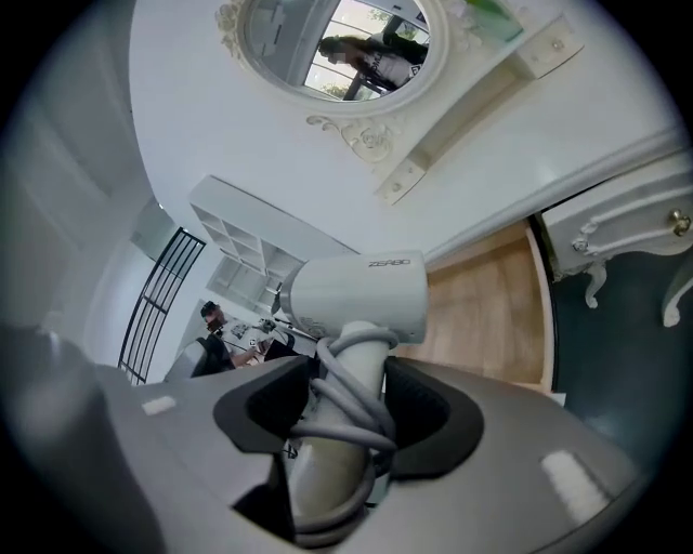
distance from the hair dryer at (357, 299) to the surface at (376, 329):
22mm
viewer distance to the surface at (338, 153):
524mm
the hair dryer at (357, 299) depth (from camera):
103mm
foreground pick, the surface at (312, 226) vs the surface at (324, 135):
the surface at (324, 135)
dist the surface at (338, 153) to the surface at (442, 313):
629mm
